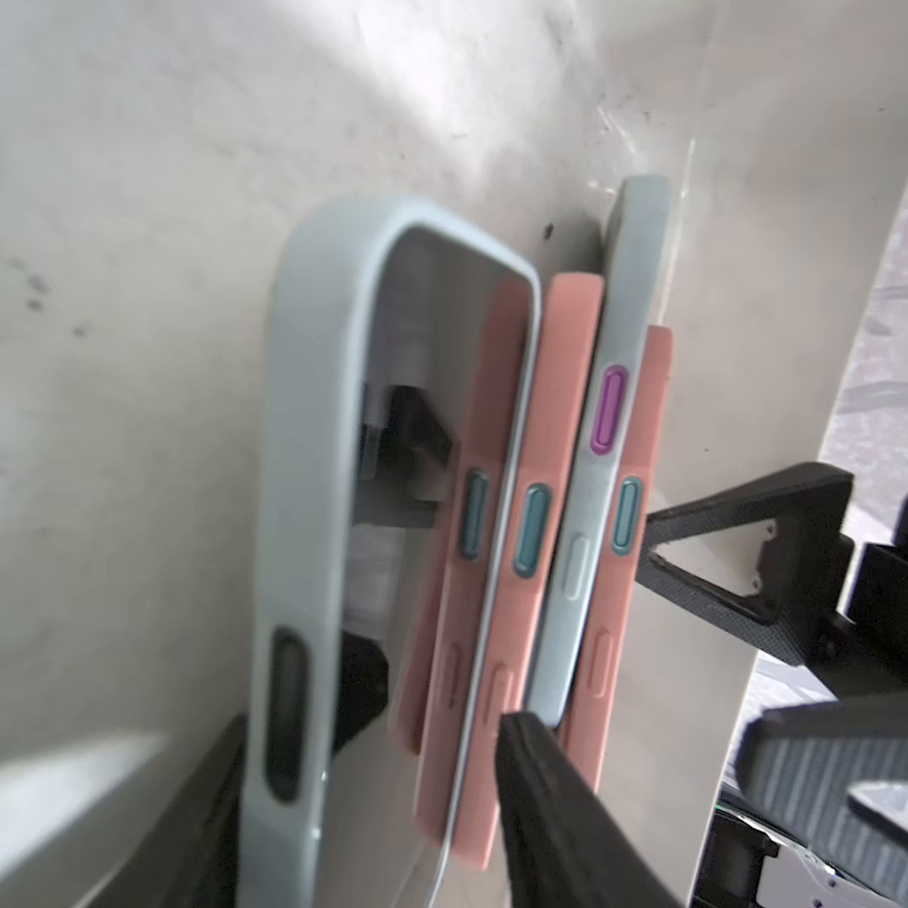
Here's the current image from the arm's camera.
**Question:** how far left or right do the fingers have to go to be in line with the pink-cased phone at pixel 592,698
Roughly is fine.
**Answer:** 0.05 m right

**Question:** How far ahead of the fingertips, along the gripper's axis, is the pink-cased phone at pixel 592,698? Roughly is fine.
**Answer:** approximately 0.02 m

